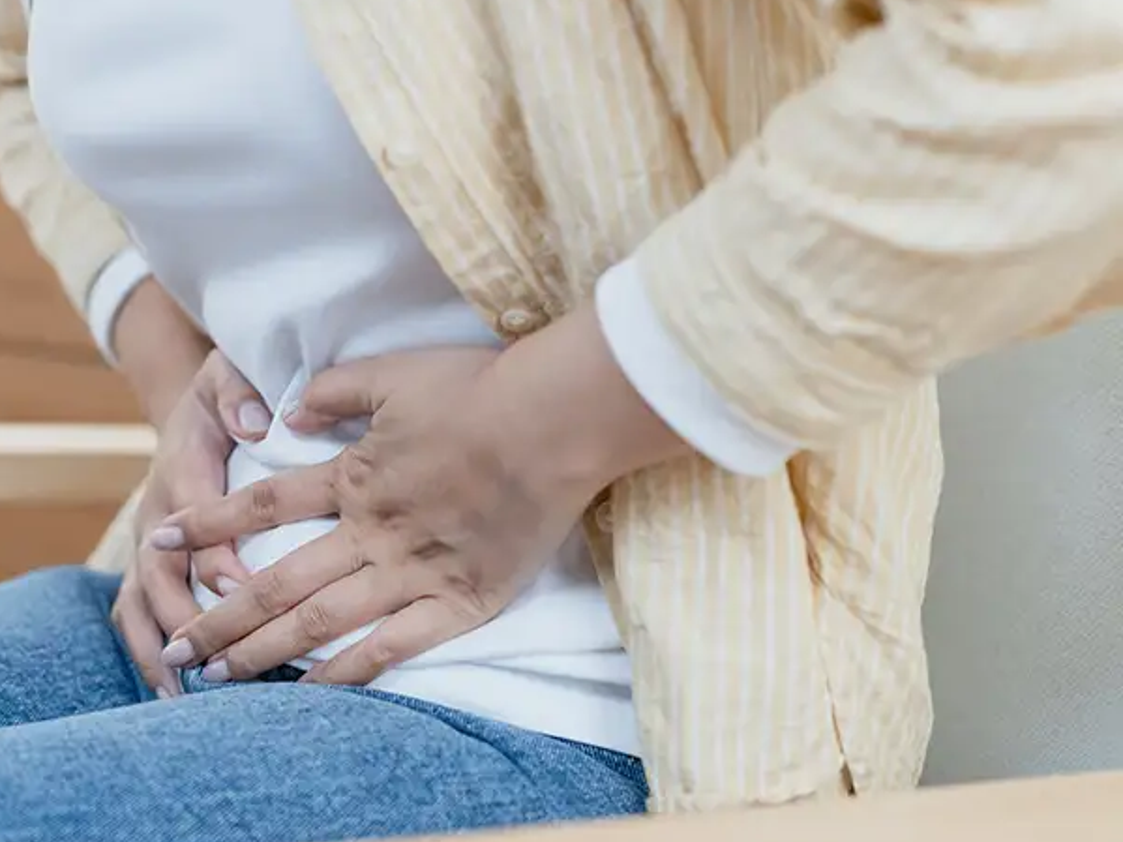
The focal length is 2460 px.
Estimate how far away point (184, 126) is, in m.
1.053
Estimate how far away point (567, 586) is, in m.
1.033
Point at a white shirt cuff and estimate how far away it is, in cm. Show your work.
Position in the image: (677, 379)
Opposite edges: (597, 285), (760, 475)
Size in pixels = sqrt((760 - 597)^2 + (475 - 285)^2) = 250 px
Physical size: about 9.5 cm
Distance from the camera = focal length * physical size / size in pixels = 2460 * 9.5 / 250 = 93.5 cm
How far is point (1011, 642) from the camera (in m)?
1.173
